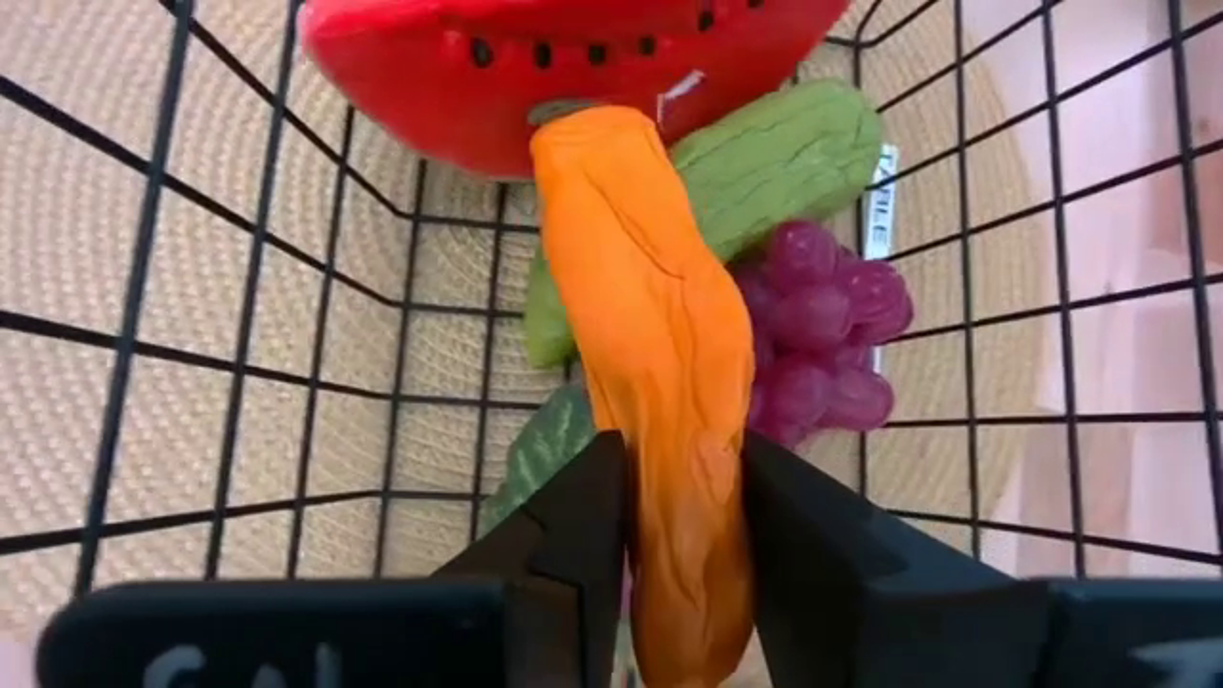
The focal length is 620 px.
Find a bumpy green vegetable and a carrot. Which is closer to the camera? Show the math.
Bumpy green vegetable: at (774, 165), depth ≈ 17.4 cm
Carrot: at (656, 308), depth ≈ 9.6 cm
Depths: 9.6 < 17.4
Closer: carrot
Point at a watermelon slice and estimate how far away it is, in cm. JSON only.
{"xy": [448, 65], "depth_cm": 13.6}
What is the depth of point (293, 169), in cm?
19.4
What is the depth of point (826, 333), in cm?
16.4
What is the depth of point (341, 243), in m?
0.193
